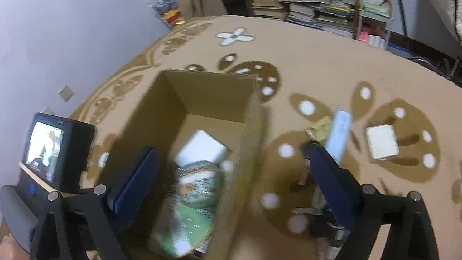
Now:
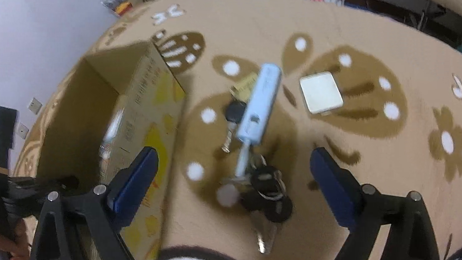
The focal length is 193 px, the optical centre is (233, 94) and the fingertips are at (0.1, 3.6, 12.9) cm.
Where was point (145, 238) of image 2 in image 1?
[213, 257]
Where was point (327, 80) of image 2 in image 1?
[388, 131]
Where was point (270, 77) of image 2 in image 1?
[344, 123]
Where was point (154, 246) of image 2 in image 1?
out of view
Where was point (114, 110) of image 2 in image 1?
[182, 128]
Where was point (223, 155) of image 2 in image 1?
[297, 188]
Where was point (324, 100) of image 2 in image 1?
[385, 149]
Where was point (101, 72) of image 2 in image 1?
[178, 90]
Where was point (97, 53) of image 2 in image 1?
[180, 72]
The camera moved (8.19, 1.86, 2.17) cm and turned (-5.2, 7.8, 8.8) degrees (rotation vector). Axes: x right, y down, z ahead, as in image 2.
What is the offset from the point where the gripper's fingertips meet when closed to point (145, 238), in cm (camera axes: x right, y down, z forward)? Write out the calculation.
Match in image 1: (213, 257)
Lens distortion: too large to triangulate
Depth by eye ≈ 14.4 cm
Right of the camera ≈ -9.3 cm
Down from the camera ≈ 15.1 cm
From the fingertips = (right, down, depth) - fingertips = (-9.3, 15.1, 14.4) - (0.1, 3.6, 12.9) = (-9.4, 11.5, 1.5) cm
Between the fingers? no
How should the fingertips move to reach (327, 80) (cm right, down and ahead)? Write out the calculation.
Match in image 1: (388, 131)
Lens distortion: too large to triangulate
Depth by eye ≈ 22.1 cm
Right of the camera ≈ 11.8 cm
Down from the camera ≈ -1.8 cm
From the fingertips = (right, down, depth) - fingertips = (11.8, -1.8, 22.1) - (0.1, 3.6, 12.9) = (11.7, -5.4, 9.2) cm
Between the fingers? no
